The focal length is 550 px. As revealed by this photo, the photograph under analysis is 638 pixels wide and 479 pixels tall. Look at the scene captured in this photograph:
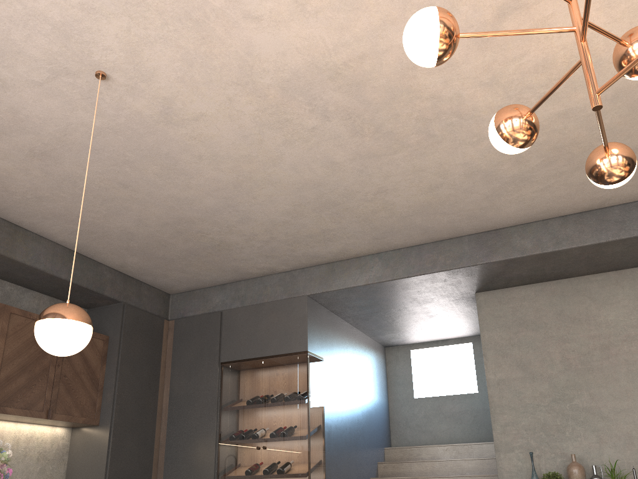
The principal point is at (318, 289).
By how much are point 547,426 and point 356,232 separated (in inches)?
94.5

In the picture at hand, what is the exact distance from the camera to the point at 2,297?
4.87 m

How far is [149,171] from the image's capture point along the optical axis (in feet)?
12.7

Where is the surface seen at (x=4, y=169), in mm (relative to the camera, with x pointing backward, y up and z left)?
(-3799, 828, 2170)

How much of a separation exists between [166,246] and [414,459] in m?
3.85

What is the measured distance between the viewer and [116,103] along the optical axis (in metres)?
3.18

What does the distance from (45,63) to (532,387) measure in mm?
4486

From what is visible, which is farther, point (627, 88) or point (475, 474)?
point (475, 474)

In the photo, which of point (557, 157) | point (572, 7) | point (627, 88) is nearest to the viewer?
point (572, 7)

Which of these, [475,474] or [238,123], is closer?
[238,123]

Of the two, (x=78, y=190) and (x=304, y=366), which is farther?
(x=304, y=366)

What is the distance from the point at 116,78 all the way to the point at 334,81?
3.91 feet

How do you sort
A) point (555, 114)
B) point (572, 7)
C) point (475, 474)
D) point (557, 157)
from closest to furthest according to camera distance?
1. point (572, 7)
2. point (555, 114)
3. point (557, 157)
4. point (475, 474)

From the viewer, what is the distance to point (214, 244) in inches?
197

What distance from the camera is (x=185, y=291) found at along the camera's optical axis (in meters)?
6.14

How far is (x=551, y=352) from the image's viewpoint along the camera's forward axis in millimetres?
5022

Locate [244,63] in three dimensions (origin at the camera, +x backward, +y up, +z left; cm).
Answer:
(-291, 119, 39)

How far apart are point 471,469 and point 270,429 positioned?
238cm

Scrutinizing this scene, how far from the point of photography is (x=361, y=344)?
6.64 meters

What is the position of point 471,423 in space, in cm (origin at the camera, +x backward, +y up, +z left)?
(-673, -163, -187)

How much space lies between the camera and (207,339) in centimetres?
578

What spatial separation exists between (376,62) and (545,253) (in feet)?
8.15

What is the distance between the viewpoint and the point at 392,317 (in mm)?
6217
